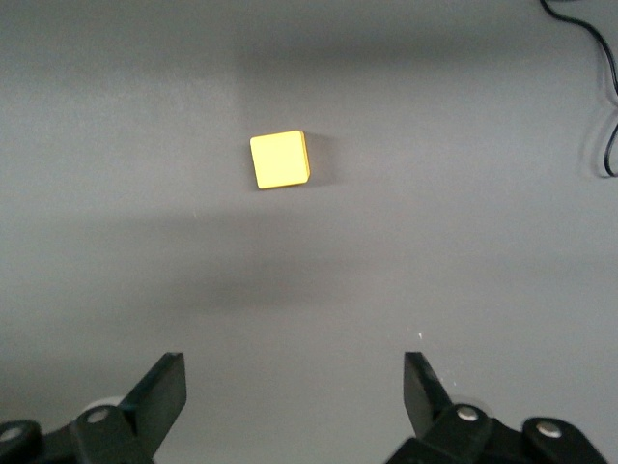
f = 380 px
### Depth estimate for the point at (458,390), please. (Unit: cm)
48 centimeters

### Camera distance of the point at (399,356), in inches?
19 inches

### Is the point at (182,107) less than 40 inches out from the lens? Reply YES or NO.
YES

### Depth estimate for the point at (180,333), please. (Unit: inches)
19 inches

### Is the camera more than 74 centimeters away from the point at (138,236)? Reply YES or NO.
NO

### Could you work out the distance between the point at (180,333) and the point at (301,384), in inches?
7 inches

